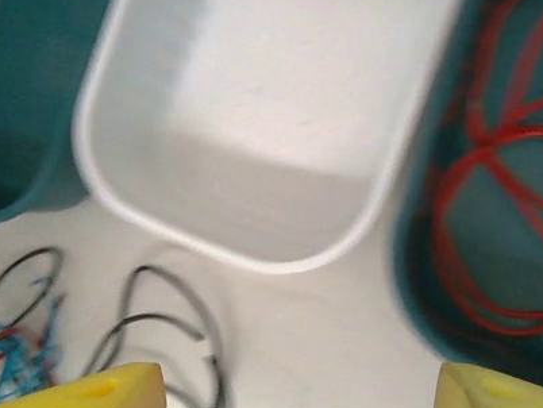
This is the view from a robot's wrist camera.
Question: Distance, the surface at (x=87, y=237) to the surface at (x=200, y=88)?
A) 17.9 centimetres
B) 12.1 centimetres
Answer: B

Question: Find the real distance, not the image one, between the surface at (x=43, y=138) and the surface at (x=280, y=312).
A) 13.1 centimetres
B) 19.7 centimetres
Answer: B

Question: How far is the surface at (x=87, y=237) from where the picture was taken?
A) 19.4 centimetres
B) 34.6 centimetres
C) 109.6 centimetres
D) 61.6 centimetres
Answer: B

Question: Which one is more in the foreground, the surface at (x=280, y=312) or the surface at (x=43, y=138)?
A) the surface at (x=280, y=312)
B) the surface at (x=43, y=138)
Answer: A

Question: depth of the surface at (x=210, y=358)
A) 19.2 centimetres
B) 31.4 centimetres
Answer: B

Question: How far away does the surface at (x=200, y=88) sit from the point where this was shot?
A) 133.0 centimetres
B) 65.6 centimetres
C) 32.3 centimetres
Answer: C

